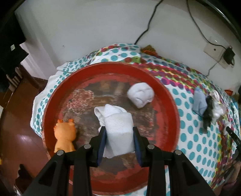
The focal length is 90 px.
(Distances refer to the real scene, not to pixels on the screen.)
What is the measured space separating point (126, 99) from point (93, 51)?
13.18 inches

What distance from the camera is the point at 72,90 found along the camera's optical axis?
0.815ft

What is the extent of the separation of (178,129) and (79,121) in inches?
8.93

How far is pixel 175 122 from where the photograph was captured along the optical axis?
0.17 m

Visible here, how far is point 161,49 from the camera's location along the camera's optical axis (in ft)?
1.00

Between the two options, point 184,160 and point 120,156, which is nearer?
point 184,160

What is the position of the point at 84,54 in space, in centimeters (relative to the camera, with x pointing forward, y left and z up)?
(45.5, 20.1, 29.0)

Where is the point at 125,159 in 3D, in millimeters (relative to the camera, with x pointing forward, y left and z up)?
(171, -14, -118)

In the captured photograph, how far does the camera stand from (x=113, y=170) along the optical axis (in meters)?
0.16

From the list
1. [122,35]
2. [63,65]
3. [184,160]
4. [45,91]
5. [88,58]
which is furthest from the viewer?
[63,65]

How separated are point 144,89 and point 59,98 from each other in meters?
0.23

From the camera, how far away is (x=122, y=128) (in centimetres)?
10.8

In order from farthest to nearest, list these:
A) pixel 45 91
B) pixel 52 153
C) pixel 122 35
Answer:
pixel 45 91 → pixel 122 35 → pixel 52 153

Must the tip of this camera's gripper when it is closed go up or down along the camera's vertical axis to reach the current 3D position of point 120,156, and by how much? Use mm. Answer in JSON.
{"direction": "down", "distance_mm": 77}

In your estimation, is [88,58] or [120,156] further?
[88,58]

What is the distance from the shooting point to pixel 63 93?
0.755ft

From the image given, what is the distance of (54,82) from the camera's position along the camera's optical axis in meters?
0.46

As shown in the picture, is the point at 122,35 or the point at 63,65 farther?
the point at 63,65

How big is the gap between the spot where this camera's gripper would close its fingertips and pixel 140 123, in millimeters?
93

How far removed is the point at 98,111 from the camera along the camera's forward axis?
14.0 centimetres

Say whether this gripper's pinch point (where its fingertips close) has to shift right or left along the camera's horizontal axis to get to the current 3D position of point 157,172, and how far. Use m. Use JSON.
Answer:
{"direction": "right", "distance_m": 0.025}

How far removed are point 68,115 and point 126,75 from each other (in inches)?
7.83

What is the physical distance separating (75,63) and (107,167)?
21.28 inches

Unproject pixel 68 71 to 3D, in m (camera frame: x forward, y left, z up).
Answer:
(0.472, 0.302, 0.194)

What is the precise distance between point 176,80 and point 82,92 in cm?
30.7

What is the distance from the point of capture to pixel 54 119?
0.667ft

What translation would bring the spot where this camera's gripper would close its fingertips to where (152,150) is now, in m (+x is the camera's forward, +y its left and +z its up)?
(-0.063, -0.029, -0.004)
